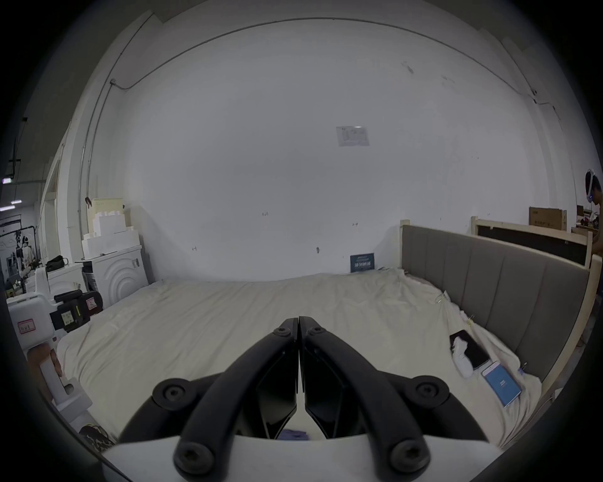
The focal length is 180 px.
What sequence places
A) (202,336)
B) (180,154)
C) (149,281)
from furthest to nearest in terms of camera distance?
(149,281) → (180,154) → (202,336)

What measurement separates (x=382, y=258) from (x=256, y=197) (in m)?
0.994

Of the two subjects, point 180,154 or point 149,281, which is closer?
point 180,154

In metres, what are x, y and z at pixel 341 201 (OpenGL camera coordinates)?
(0.269, 0.268, -1.160)

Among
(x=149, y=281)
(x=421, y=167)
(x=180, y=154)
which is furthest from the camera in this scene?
(x=149, y=281)

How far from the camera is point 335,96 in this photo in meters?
1.032

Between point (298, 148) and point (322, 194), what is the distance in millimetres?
364

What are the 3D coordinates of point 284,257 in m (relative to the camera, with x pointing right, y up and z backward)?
(-0.119, -0.114, -1.238)

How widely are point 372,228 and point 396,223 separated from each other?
0.194 m

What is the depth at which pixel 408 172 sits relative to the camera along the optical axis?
1092 mm

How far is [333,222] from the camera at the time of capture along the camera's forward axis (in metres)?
1.184

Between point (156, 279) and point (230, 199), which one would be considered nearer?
point (230, 199)

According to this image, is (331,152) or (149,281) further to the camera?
(149,281)

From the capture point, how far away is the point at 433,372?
0.979 feet

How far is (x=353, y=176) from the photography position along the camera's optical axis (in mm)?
1128

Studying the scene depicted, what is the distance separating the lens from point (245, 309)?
2.600 ft

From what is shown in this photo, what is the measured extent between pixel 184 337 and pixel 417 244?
1.215m

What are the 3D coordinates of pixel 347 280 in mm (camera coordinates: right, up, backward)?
(274, -235, -1028)

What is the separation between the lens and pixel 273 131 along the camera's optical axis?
1107mm

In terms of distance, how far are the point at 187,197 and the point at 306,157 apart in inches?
38.48

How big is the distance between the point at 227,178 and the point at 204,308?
89.4 cm

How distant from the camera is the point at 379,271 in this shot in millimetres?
1097

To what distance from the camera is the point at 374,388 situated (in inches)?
1.70
